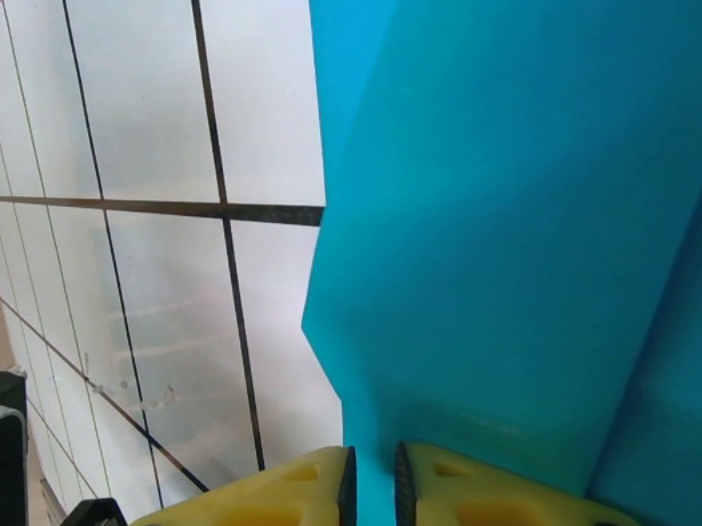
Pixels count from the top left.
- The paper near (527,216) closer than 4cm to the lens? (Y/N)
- N.
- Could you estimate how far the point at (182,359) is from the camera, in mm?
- Roughly 176mm.
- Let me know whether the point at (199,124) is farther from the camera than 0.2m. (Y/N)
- N.
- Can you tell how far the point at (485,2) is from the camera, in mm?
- Maybe 65mm.
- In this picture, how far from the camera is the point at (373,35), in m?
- Roughly 0.080m.
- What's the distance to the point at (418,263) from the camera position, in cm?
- 8.2cm from the camera.
